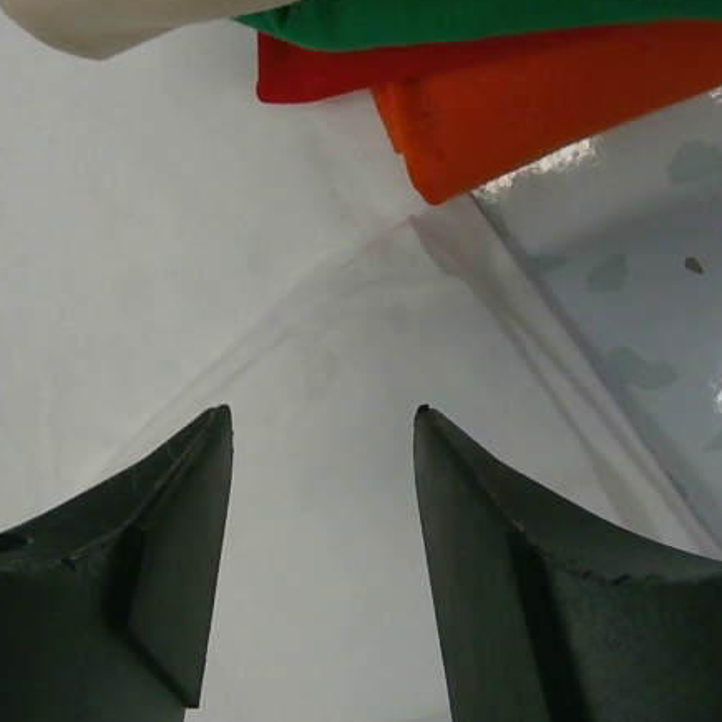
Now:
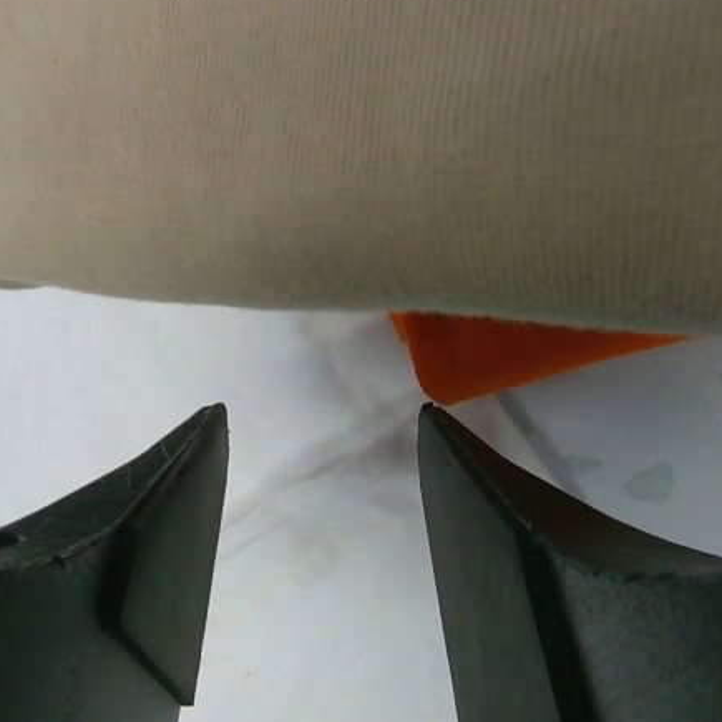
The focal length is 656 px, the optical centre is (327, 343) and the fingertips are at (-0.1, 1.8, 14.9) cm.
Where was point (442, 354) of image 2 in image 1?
[430, 146]
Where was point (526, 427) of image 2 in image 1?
[502, 232]
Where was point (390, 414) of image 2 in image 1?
[383, 226]
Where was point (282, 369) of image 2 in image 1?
[289, 192]
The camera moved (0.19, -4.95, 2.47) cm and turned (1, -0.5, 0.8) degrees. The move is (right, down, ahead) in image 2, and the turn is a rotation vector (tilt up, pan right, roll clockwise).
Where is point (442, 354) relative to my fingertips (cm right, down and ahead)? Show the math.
Same point in image 1: (430, 146)
Lens distortion: small
Without the rotation = (430, 146) rotated by (-1, 0.5, -0.8) degrees = (433, 157)
Shift in y = 157 − 354 = -197 px
Pixels from centre = 157 − 343 = -186 px
Depth = (focal length × move down − pixels from centre × move ahead) / shift = (656 × (-4.95) − (-186) × 2.47) / (-197) = (-3247.2 − (-459.42)) / (-197) = -2787.78 / (-197) = 14.2 cm
Right of the camera = (x − centre x) × depth / focal length = (442 − 327) × 14.2 / 656 = 2.5 cm
Down from the camera = (y − centre y) × depth / focal length = (354 − 343) × 14.2 / 656 = 0.2 cm
Offset = (right, down, depth) − fingertips = (2.5, 0.2, 14.2) − (-0.1, 1.8, 14.9) = (2.6, -1.6, -0.7) cm
Is that point where the fingertips would close? maybe
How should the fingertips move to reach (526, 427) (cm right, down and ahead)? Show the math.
Same point in image 1: (502, 232)
Lens distortion: small
Without the rotation = (502, 232) rotated by (-1, 0.5, -0.8) degrees = (506, 241)
Shift in y = 241 − 427 = -186 px
Pixels from centre = 241 − 343 = -102 px
Depth = (focal length × move down − pixels from centre × move ahead) / shift = (656 × (-4.95) − (-102) × 2.47) / (-186) = (-3247.2 − (-251.94)) / (-186) = -2995.26 / (-186) = 16.1 cm
Right of the camera = (x − centre x) × depth / focal length = (526 − 327) × 16.1 / 656 = 4.9 cm
Down from the camera = (y − centre y) × depth / focal length = (427 − 343) × 16.1 / 656 = 2.1 cm
Offset = (right, down, depth) − fingertips = (4.9, 2.1, 16.1) − (-0.1, 1.8, 14.9) = (5.0, 0.3, 1.2) cm
Is that point where the fingertips would close? no
